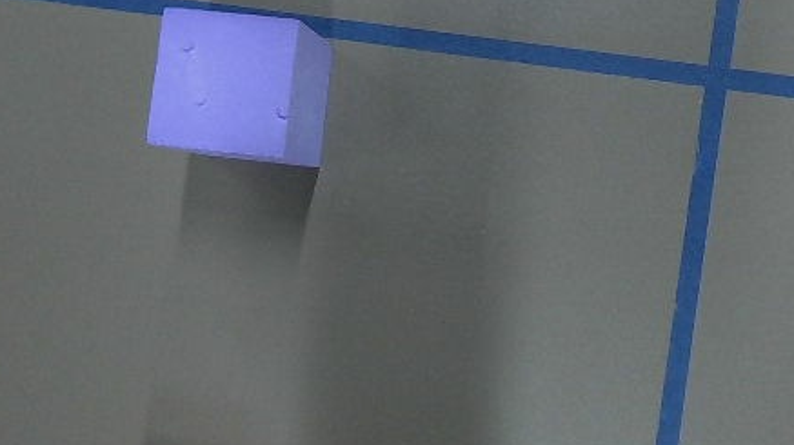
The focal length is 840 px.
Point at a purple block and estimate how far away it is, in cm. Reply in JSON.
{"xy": [240, 80], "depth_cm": 35.6}
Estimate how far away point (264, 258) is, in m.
0.410
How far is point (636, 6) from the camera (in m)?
0.400
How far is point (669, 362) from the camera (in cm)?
38.7
